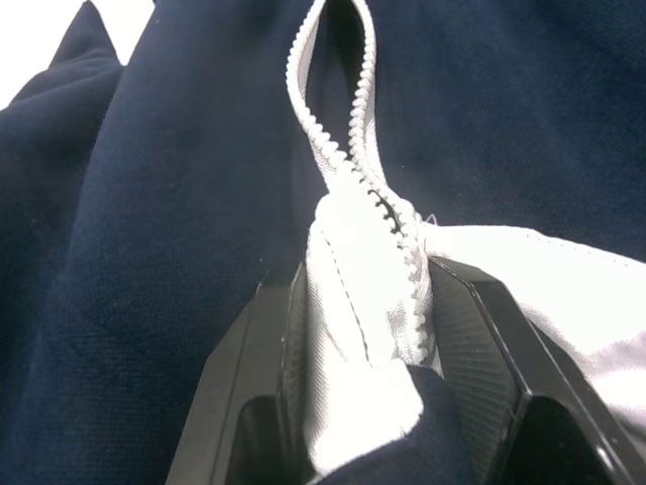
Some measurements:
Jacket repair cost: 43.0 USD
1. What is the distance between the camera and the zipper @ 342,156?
9.7 cm.
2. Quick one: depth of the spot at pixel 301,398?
7.3 cm.
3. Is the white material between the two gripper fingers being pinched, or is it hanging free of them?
Pinched between the fingers
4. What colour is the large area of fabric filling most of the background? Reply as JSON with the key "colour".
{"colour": "navy blue"}
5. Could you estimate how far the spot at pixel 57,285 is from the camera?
8.9 cm.
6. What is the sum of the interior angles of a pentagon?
The interior angles of a pentagon add up to 540 degrees.
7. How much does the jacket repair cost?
The jacket repair costs 43.0 USD.
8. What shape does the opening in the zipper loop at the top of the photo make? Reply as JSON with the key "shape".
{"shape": "teardrop"}
